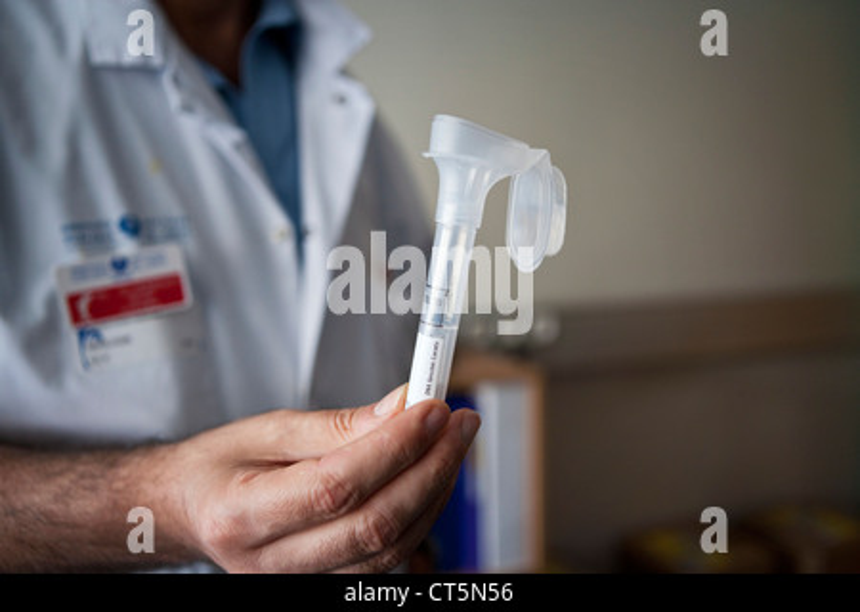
1. Relative to the camera, is the point at 88,81 farther off than the white plastic tube seen at 463,222?
Yes.
2. Relative to the camera, is the id badge seen at 129,308 farther off than the label on tube seen at 425,368?
Yes.
3. Relative to the camera, is the point at 54,396 farther off than the point at 237,442?
Yes.
4. Depth to the point at 169,375, please. A rough figure will do. Answer in a sentence.
The estimated depth of the point at 169,375 from the camera is 53 cm.
5. Next, the distance between the white plastic tube seen at 463,222 and the id badge seen at 129,308. A rough figure will do. Answer in a sentence.
Going straight from the white plastic tube seen at 463,222 to the id badge seen at 129,308 covers 20 cm.
